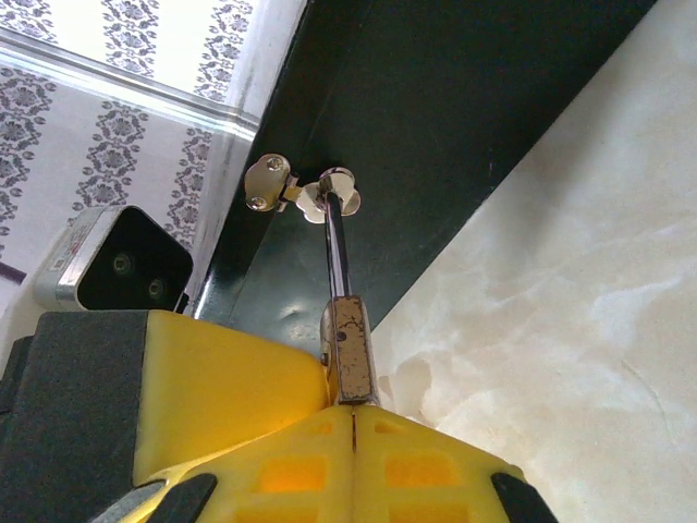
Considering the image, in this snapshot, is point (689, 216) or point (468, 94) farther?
point (468, 94)

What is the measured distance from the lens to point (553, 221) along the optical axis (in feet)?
0.423

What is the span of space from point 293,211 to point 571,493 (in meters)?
0.114

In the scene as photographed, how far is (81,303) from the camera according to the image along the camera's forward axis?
0.462 feet

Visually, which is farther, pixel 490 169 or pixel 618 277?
pixel 490 169

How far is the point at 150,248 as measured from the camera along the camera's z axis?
16.7 centimetres

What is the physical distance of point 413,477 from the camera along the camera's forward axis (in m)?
0.073

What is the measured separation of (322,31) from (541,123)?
2.96 inches

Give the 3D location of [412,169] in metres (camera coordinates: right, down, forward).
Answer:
(0.021, -0.032, 0.142)

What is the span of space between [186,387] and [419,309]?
0.117m

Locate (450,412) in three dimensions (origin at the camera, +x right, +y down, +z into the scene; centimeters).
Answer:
(3.6, 5.2, 15.2)

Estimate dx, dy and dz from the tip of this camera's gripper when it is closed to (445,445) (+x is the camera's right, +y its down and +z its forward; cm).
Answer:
(1.6, -0.5, -2.1)

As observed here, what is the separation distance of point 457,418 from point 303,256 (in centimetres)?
8.1

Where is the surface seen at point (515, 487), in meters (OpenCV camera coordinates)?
(0.024, 0.031, 0.060)

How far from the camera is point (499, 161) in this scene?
14.5cm

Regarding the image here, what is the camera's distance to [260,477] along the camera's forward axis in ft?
0.221

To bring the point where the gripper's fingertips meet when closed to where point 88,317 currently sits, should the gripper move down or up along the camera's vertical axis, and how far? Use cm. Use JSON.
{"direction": "up", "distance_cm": 2.4}

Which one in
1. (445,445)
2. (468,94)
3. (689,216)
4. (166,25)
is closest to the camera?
(445,445)

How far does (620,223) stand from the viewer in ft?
0.360

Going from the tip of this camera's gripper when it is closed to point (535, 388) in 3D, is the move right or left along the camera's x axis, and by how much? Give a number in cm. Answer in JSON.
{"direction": "right", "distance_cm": 5.3}

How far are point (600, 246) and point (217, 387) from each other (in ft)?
0.334

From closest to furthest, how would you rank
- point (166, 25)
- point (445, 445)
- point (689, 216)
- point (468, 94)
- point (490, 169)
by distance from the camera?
point (445, 445), point (689, 216), point (468, 94), point (490, 169), point (166, 25)

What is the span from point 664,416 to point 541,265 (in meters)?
0.051

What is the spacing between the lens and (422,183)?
5.80 inches

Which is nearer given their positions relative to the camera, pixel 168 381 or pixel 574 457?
pixel 168 381

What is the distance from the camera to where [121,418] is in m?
0.078

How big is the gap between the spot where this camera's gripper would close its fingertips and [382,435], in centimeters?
1.8
